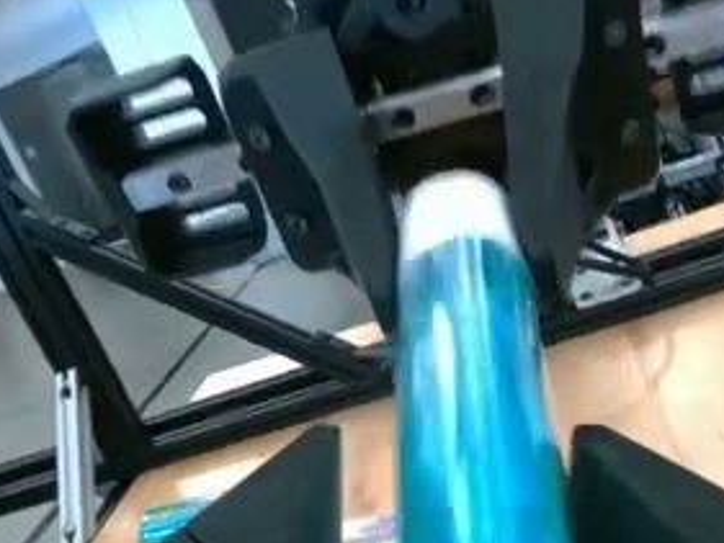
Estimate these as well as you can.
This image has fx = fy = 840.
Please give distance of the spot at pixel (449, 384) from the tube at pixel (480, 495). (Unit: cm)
1.8 cm

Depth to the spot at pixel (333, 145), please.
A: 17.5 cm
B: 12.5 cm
A

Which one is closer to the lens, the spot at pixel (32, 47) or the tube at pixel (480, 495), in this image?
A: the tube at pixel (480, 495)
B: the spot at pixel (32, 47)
A

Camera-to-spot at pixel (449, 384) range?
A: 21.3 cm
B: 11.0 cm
B

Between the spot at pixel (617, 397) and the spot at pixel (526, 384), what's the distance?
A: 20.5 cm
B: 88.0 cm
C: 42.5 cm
C

